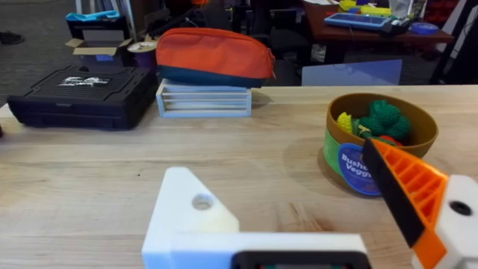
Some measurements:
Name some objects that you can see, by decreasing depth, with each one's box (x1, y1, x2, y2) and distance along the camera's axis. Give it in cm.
- open cardboard box: [66, 30, 132, 68], 281.6 cm
- blue tablet: [324, 13, 391, 31], 146.6 cm
- blue tape roll: [410, 22, 438, 35], 139.5 cm
- white slatted rack: [156, 79, 252, 117], 54.3 cm
- orange zipper pouch: [156, 28, 273, 87], 52.9 cm
- black plastic case: [7, 66, 158, 129], 49.4 cm
- green toy broccoli: [359, 100, 411, 140], 38.3 cm
- yellow toy corn: [337, 112, 353, 134], 36.6 cm
- round veggie basket: [323, 93, 438, 197], 35.4 cm

